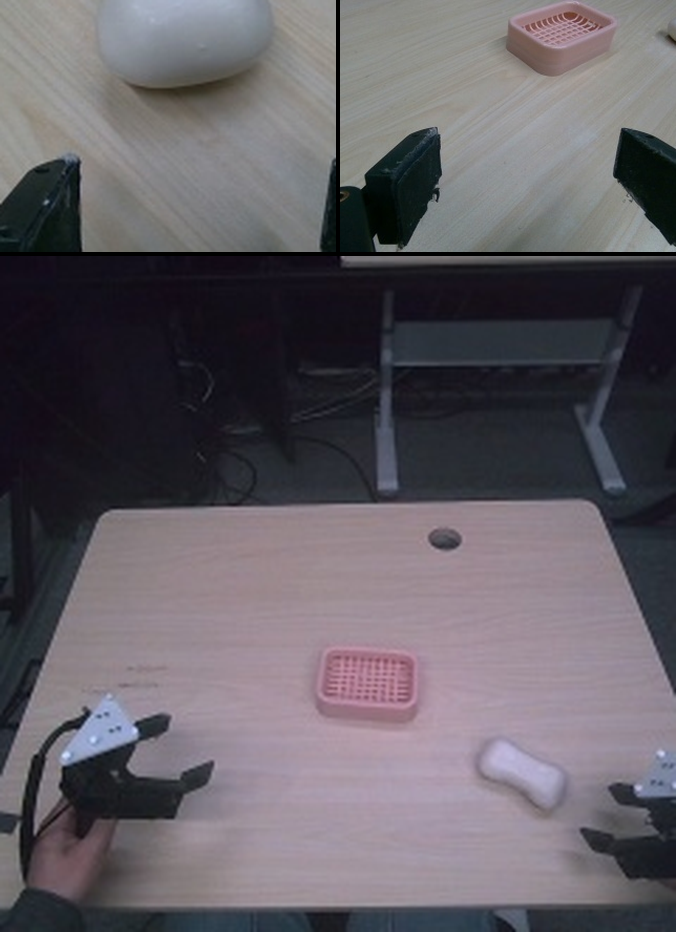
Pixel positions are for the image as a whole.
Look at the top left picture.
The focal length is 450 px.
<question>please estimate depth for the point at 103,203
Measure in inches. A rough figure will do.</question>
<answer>Close to 5in.</answer>
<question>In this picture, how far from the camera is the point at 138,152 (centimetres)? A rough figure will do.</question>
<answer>It's about 13cm away.</answer>
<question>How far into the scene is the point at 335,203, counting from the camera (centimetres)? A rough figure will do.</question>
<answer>Depth: 9cm.</answer>
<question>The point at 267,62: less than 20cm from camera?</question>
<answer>Yes.</answer>
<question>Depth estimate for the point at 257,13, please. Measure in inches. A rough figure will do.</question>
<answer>Its depth is about 5in.</answer>
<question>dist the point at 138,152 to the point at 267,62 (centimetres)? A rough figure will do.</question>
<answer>That's roughly 5cm.</answer>
